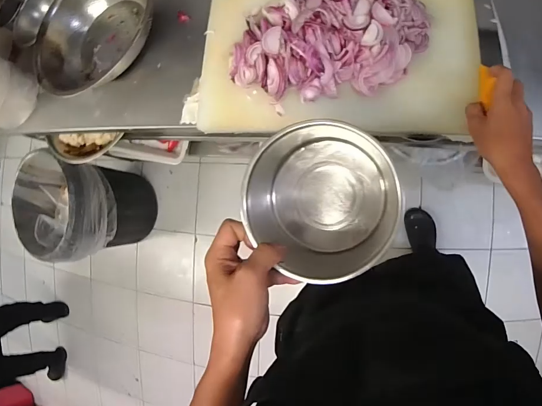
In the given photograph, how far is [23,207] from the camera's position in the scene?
1138 millimetres

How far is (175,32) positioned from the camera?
59.6cm

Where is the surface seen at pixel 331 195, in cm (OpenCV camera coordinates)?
(7.4, -0.9, 44.0)

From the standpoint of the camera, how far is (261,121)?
1.674 feet

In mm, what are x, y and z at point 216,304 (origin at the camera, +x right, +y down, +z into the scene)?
(-51, 94, 324)

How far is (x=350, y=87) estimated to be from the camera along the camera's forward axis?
48.7 cm

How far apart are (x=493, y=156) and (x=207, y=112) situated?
0.399m

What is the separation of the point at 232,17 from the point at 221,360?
489 mm

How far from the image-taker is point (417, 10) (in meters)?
0.431

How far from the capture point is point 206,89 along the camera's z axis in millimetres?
529

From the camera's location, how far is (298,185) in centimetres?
44.6

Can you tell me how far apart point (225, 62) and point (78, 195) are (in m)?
0.765

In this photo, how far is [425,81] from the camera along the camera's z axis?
452mm

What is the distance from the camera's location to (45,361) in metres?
1.558

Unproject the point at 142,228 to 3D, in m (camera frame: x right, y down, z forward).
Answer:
(-0.593, 0.123, 1.589)
